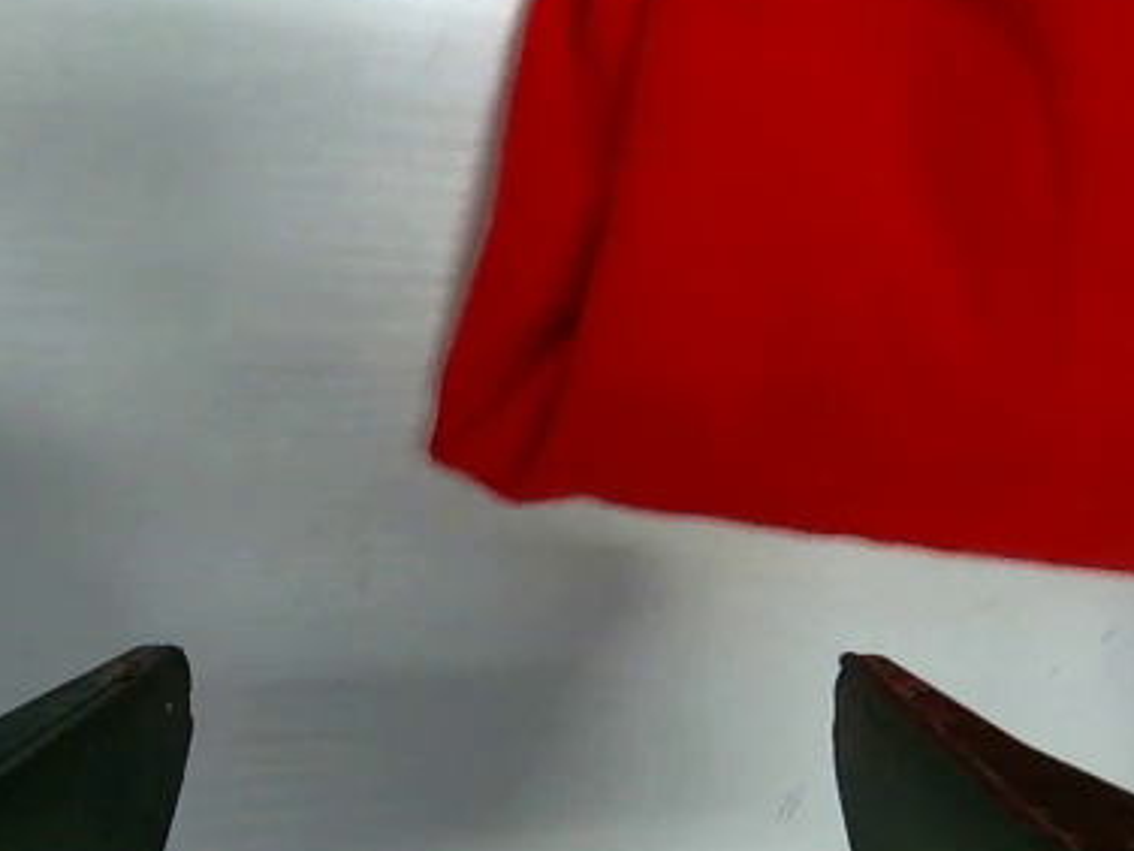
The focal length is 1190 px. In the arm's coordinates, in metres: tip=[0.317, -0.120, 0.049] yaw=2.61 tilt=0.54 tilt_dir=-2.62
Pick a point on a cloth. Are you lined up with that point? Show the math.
Cloth: pixel (1029, 185)
Going straight down, the gripper lands at: (444, 556)
Error right in the image ≈ 0.087 m
Error up in the image ≈ 0.053 m
Image right, in the arm's axes = (cos(yaw), sin(yaw)) = (cos(2.61), sin(2.61)) = (-0.862, 0.507)
Image up, in the arm's axes = (-sin(yaw), cos(yaw)) = (-0.507, -0.862)
Move = error right × image right + error up × image up = 0.087 × (-0.862, 0.507) + 0.053 × (-0.507, -0.862) = (-0.102, -0.002) m
Target = tip + move = (0.317, -0.120) + (-0.102, -0.002) = (0.215, -0.122) m
Length of the move = √((-0.102)² + (-0.002)²) = 0.102 m
Lined up (within 0.02 m)? 0.102 ≥ 0.02, so no
